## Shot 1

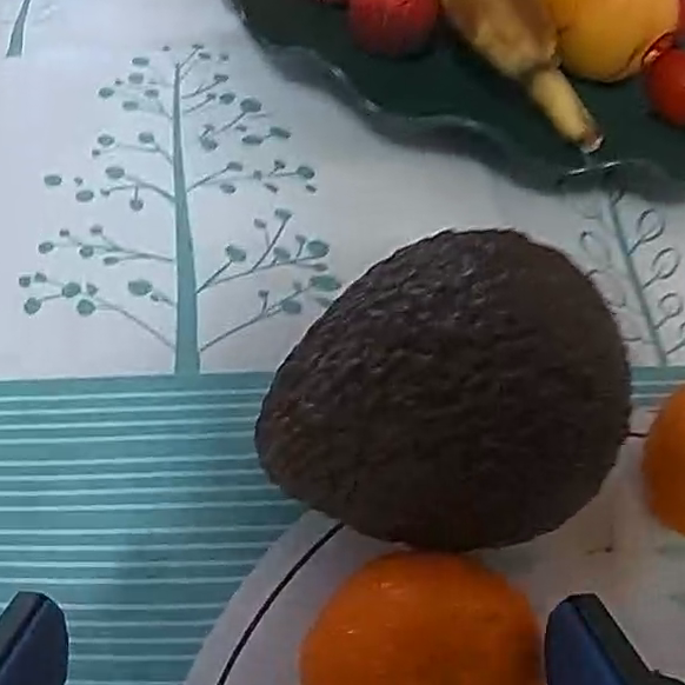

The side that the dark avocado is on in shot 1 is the right.
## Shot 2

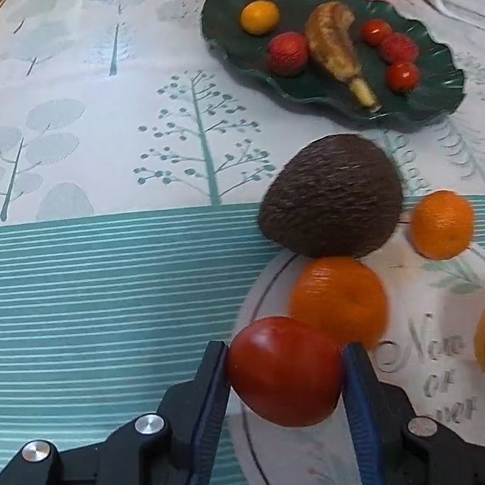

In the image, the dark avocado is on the right.
